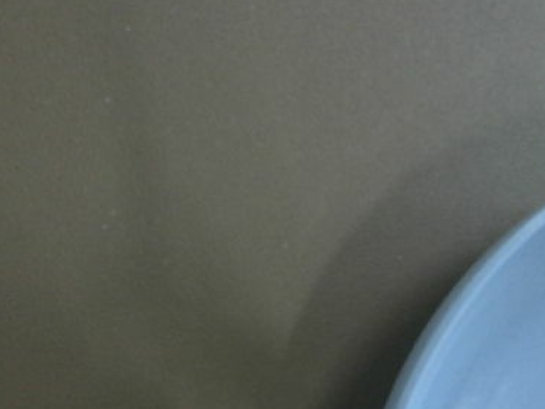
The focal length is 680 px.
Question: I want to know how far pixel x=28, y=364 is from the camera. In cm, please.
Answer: Depth: 14.3 centimeters.

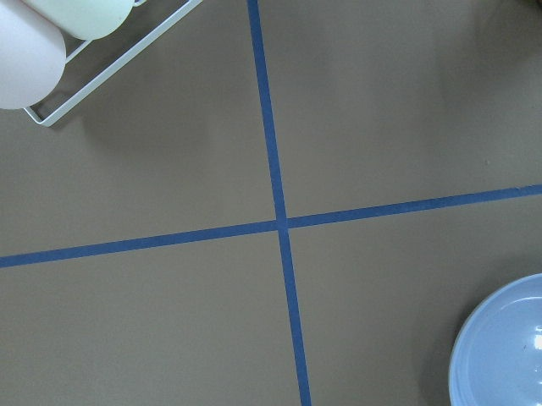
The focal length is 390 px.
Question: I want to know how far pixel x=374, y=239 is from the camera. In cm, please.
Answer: Depth: 37.6 centimeters.

